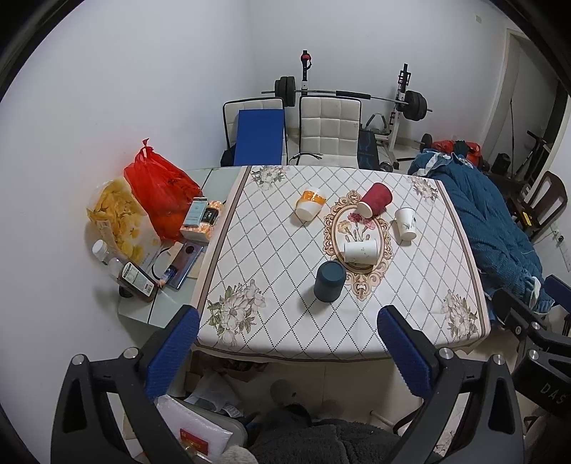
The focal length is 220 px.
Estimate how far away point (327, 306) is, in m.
0.516
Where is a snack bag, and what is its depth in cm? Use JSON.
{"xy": [124, 224], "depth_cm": 47.6}
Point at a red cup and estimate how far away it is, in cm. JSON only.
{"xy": [375, 200], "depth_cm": 63.3}
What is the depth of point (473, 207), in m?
1.148
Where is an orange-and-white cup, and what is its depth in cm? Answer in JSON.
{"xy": [308, 207], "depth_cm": 63.2}
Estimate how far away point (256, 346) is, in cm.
46.6
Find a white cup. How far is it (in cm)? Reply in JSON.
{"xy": [405, 218], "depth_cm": 59.4}
